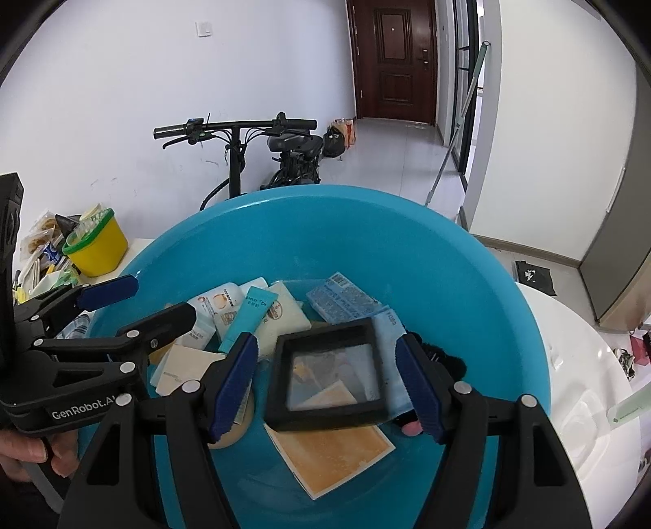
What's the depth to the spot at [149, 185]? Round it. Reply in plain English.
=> The distance from the camera to the spot at [149, 185] is 72 cm.
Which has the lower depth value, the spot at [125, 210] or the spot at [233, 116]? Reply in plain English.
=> Measured from the camera, the closer of the spot at [125, 210] and the spot at [233, 116] is the spot at [125, 210].
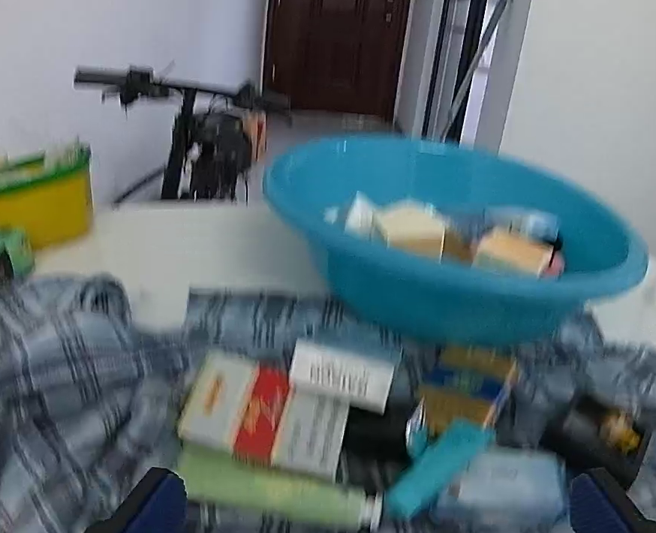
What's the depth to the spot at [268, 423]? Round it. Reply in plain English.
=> The distance from the camera to the spot at [268, 423] is 24 cm.
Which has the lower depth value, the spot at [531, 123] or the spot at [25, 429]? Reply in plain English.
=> Measured from the camera, the closer of the spot at [531, 123] and the spot at [25, 429] is the spot at [25, 429].
